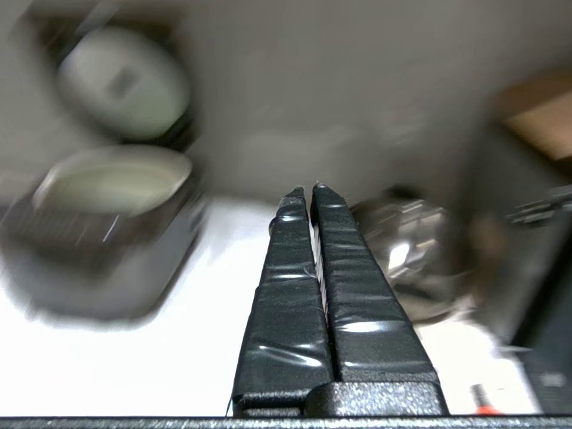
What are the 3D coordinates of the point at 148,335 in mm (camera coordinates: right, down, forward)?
(-206, 180, 563)

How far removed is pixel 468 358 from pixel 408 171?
409mm

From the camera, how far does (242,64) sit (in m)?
0.78

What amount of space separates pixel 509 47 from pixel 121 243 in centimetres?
75.7

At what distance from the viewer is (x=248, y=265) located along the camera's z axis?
28.44 inches

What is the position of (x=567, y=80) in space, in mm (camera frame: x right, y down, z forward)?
(501, -238, 684)

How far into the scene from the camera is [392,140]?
2.697 feet

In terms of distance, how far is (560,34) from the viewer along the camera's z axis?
27.51 inches

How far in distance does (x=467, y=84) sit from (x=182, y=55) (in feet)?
1.85

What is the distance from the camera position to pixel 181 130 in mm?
756

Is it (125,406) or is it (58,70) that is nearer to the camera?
(125,406)

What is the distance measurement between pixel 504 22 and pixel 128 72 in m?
0.68

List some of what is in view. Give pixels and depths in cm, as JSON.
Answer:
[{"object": "rice cooker", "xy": [91, 238], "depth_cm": 48.4}, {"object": "steel pan", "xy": [407, 250], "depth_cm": 77.2}]

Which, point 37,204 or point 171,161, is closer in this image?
point 37,204

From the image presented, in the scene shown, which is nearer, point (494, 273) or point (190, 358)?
point (190, 358)

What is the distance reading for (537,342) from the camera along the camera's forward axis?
55.2 centimetres

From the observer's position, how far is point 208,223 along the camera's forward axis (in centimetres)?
81.8

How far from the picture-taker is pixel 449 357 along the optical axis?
0.60 m
